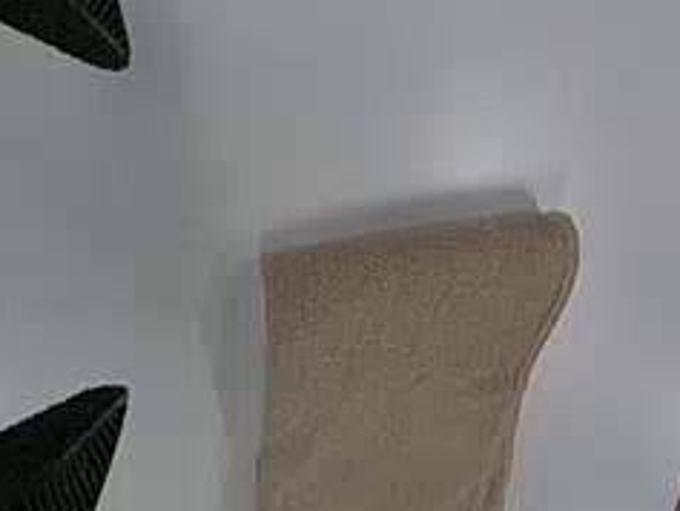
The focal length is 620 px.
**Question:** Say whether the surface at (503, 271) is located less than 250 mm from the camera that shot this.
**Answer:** Nope

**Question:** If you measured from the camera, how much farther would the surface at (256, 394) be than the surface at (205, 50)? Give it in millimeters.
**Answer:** 91

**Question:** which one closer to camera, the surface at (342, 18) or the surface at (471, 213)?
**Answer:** surface at (342, 18)

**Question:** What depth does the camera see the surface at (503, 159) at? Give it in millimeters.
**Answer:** 320

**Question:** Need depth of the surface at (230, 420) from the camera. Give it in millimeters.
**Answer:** 323

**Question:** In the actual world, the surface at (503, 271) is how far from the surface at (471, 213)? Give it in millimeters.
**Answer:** 35

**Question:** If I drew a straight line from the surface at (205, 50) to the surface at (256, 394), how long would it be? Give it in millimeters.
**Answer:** 173

